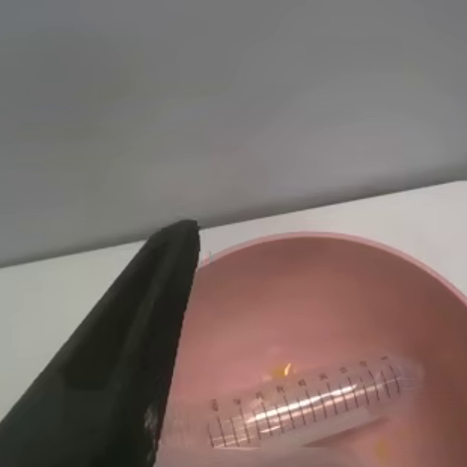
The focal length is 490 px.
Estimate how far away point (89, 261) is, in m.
0.288
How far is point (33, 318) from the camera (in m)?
0.267
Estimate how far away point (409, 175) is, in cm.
32.2
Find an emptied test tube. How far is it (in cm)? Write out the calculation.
Position in the image: (311, 405)
Opposite edges: (167, 444), (417, 378)
Size in the image = sqrt((417 - 167)**2 + (444 - 378)**2) = 259 px
Real size ~ 11.1 cm
Depth = focal length * real size / size in the image = 490 * 11.1 / 259 = 21.0 cm
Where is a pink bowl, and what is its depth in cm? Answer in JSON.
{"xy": [314, 300], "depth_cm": 23.1}
